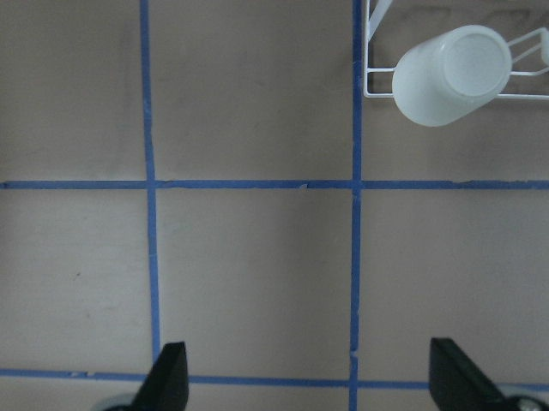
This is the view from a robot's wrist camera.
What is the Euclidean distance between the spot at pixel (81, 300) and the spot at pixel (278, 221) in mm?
261
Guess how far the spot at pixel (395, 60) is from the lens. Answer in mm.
434
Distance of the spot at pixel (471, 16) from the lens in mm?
424
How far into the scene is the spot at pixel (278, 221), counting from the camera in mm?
462
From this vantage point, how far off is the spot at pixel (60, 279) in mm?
486
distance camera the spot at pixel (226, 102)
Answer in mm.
451
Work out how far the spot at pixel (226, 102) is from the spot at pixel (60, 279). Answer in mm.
295
